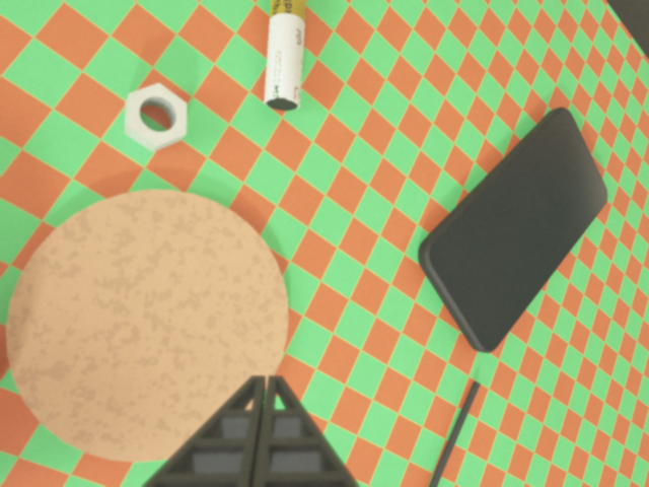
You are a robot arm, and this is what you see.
Between the battery at (285, 55) and pixel (639, 9), which is at greater depth? Use a full sentence.
Of the battery at (285, 55) and pixel (639, 9), the one with the larger depth is pixel (639, 9).
Depth to the coaster at (144, 322), please. Use a full sentence.
The coaster at (144, 322) has a depth from the camera of 6 in.
I want to know how far the nut at (163, 102) is from the camera. Use a full sentence.
The estimated depth of the nut at (163, 102) from the camera is 7 in.
